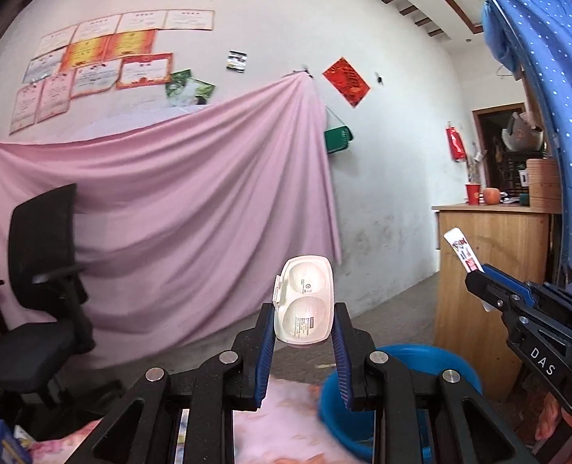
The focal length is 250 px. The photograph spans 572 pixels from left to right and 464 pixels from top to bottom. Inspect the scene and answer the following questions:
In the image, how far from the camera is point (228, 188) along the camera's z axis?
1029mm

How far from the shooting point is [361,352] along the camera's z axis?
7.9 centimetres

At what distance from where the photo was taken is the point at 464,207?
0.587 meters

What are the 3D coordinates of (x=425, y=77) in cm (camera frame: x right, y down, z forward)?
(144.5, -169.0, 193.1)

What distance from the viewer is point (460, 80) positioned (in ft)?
8.025

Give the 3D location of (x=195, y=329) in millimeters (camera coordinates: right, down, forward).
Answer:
(-386, 403, 930)

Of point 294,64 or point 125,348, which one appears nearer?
point 125,348

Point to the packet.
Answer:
(463,249)

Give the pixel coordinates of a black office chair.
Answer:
(43, 282)

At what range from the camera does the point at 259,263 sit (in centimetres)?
107.1

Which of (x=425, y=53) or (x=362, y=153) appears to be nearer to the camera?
(x=362, y=153)

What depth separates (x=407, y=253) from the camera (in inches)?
67.03

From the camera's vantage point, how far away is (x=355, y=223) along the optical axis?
143.7 cm

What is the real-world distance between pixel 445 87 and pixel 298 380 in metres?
3.342

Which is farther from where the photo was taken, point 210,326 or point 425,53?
point 425,53

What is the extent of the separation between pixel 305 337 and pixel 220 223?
3.150 ft

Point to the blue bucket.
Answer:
[339, 410]

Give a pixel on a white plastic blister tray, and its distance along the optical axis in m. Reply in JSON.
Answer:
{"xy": [305, 298], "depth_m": 0.117}

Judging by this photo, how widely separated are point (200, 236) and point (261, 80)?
86.7 cm

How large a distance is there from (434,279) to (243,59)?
213.4 cm

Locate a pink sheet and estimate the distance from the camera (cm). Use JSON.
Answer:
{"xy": [172, 218], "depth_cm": 90.4}

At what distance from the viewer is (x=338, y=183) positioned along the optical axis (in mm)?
1371
